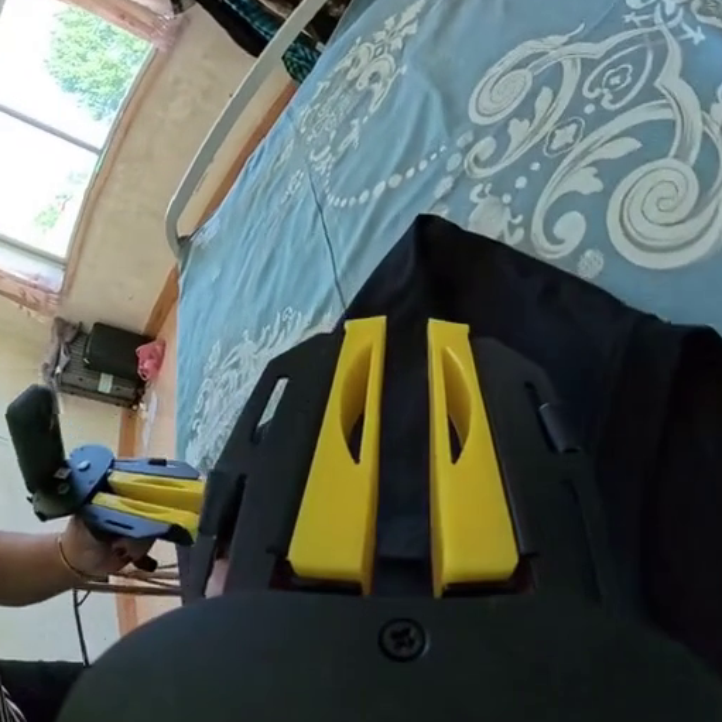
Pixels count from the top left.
What is the depth value of the spot at pixel (331, 187)?
18.2 in

Which is nearer to us in this shot, the spot at pixel (156, 404) or the spot at pixel (642, 503)?
The spot at pixel (642, 503)

What is the range offset of the spot at pixel (231, 281) behind the spot at pixel (554, 365)?
18.0 in

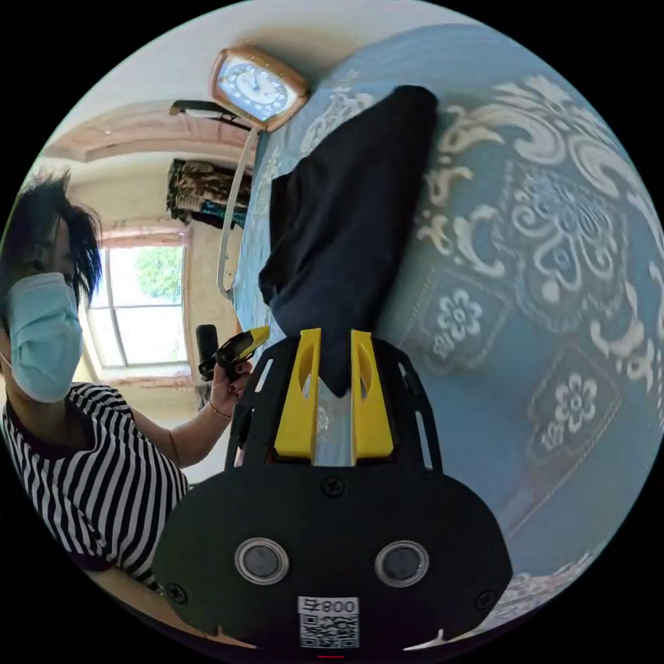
What is the depth value of the spot at pixel (189, 370)?
130.4 in

Which is nearer to us in this shot, the spot at pixel (364, 425) or the spot at pixel (438, 491)?
The spot at pixel (438, 491)

What is the range offset of the spot at pixel (236, 241) behind the spot at pixel (458, 398)?
96.3 in

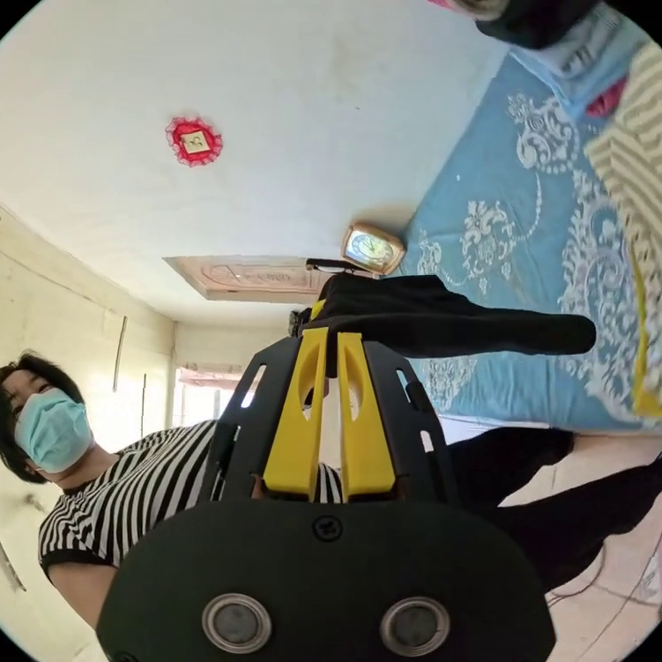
What is the depth value of the spot at pixel (271, 472)?
2.4 in

Which is nearer to us in this shot, the spot at pixel (216, 204) or the spot at pixel (224, 332)?
The spot at pixel (216, 204)

What is the range offset of the spot at pixel (336, 176) behind the spot at pixel (502, 157)?
22.6 in

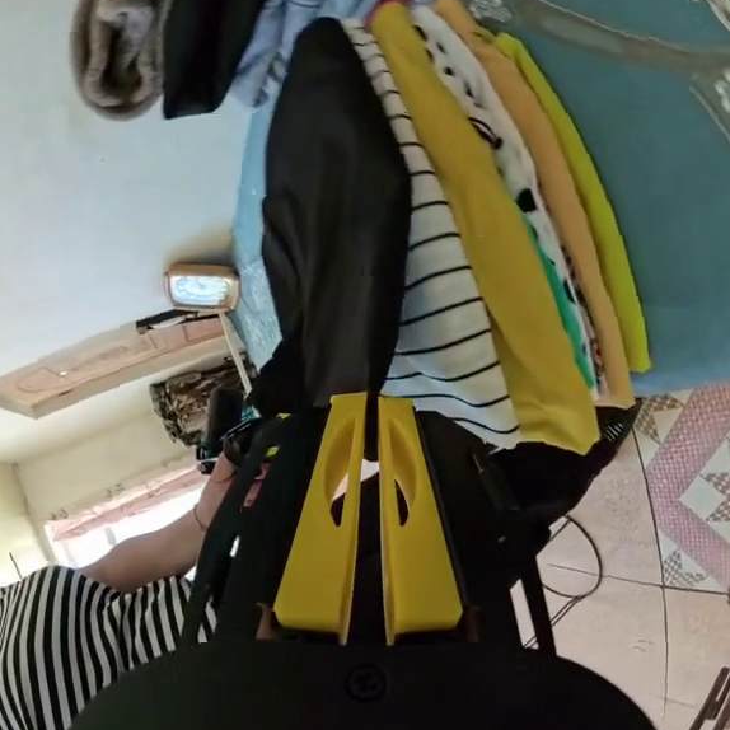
What is the depth value of the spot at pixel (233, 285)?
71.6 in

Which is nearer to us in this shot, the spot at pixel (485, 122) or the spot at pixel (135, 380)?
The spot at pixel (485, 122)

What is the range offset of the spot at pixel (94, 520) behind the spot at pixel (670, 574)?
99.6 in

